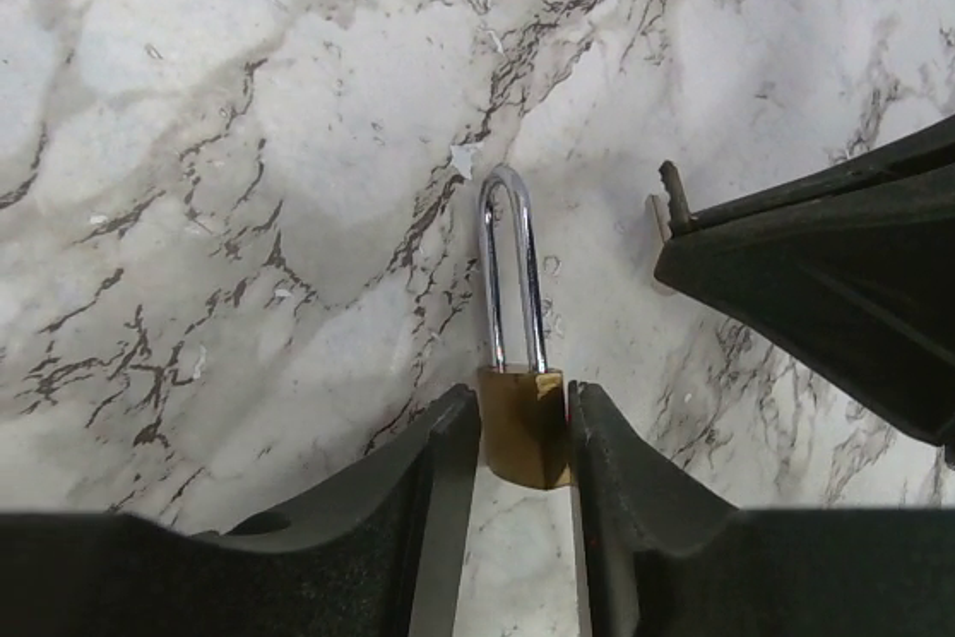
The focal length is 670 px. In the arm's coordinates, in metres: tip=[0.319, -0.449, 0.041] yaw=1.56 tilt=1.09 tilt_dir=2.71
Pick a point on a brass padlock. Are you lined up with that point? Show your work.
Brass padlock: at (522, 406)
Where the gripper would land if lowered straight down: (521, 397)
Gap right in the picture ≈ 0.000 m
Gap up in the picture ≈ -0.002 m
Picture right, in the arm's axes = (cos(yaw), sin(yaw)) = (cos(1.56), sin(1.56)) = (0.011, 1.000)
Picture up, in the arm's axes = (-sin(yaw), cos(yaw)) = (-1.000, 0.011)
Move = gap right * picture right + gap up * picture up = 0.000 * (0.011, 1.000) + (-0.002) * (-1.000, 0.011) = (0.002, 0.000) m
Target = tip + move = (0.319, -0.449) + (0.002, 0.000) = (0.321, -0.449) m
Length of the move = sqrt(0.002^2 + 0.000^2) = 0.002 m
Lined up (within 0.02 m)? 0.002 < 0.02, so yes
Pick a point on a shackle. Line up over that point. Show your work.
Shackle: at (504, 177)
Where the gripper would land if lowered straight down: (521, 397)
Gap right in the picture ≈ 0.009 m, ignoring height (the point only appears left of the landing spot because of the viewpoint)
Gap up in the picture ≈ 0.056 m
Picture right, in the arm's axes = (cos(yaw), sin(yaw)) = (cos(1.56), sin(1.56)) = (0.011, 1.000)
Picture up, in the arm's axes = (-sin(yaw), cos(yaw)) = (-1.000, 0.011)
Move = gap right * picture right + gap up * picture up = 0.009 * (0.011, 1.000) + 0.056 * (-1.000, 0.011) = (-0.056, 0.010) m
Target = tip + move = (0.319, -0.449) + (-0.056, 0.010) = (0.263, -0.439) m
Length of the move = sqrt((-0.056)^2 + 0.010^2) = 0.057 m
Lined up before the move (within 0.02 m)? 0.057 >= 0.02, so no
